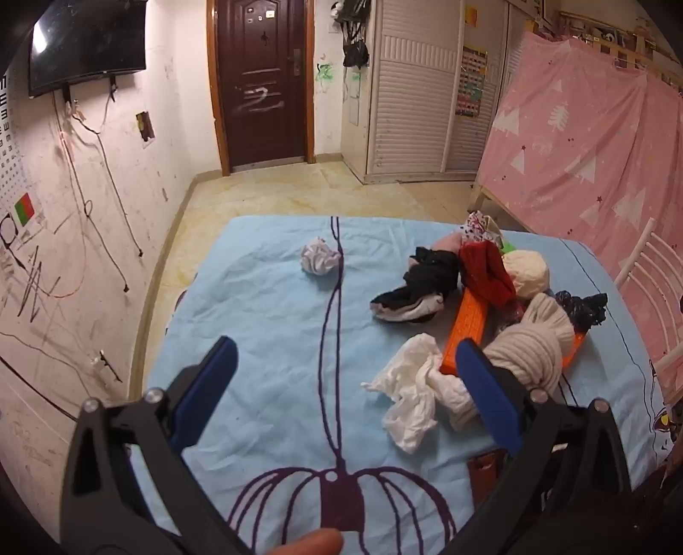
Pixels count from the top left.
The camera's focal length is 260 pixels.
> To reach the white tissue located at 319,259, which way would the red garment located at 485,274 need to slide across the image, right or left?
left
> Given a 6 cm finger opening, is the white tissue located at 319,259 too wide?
no
